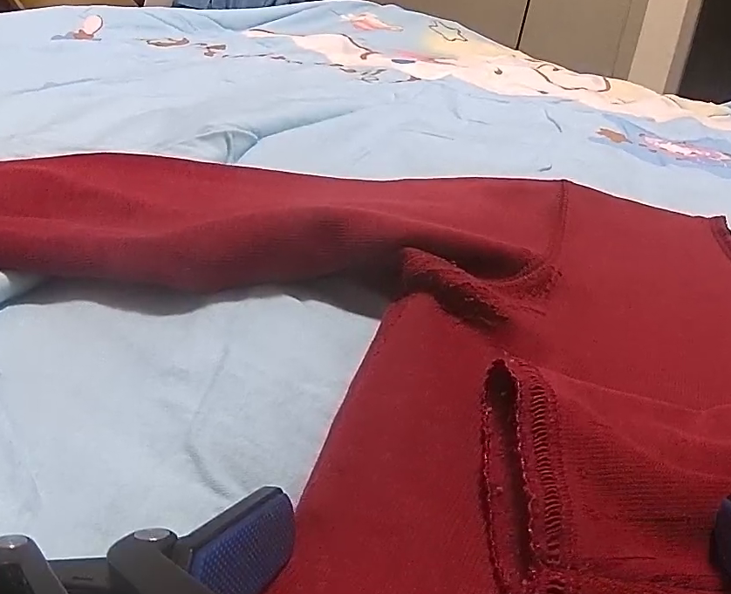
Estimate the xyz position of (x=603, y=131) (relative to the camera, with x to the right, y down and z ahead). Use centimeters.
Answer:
(26.3, -19.4, 69.4)

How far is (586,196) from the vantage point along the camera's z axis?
1.200ft

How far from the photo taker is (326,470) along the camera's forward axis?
152 millimetres

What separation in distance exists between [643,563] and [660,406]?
6.8 centimetres

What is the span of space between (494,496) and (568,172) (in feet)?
1.252

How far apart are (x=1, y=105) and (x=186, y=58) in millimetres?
354

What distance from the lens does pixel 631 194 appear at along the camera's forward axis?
0.459 metres

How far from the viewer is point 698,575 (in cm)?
12.3

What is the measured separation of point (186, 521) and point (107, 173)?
0.653 ft

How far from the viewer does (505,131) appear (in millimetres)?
585

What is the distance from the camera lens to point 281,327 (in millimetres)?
221

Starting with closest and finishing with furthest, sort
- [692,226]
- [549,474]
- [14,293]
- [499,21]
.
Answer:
[549,474], [14,293], [692,226], [499,21]

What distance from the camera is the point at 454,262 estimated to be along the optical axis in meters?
0.258

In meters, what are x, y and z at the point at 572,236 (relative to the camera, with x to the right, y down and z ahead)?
(0.104, -0.031, 0.318)

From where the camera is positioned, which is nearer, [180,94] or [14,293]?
[14,293]

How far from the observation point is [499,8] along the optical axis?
258.0 cm

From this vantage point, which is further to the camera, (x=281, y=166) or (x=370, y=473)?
(x=281, y=166)

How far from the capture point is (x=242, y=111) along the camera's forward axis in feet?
1.571

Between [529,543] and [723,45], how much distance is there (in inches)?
172.86

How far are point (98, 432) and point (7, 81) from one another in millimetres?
551

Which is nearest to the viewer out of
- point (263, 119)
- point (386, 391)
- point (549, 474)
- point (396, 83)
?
point (549, 474)

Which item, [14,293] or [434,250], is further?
[434,250]

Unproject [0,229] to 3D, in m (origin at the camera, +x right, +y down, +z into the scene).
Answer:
(-0.143, -0.027, 0.223)
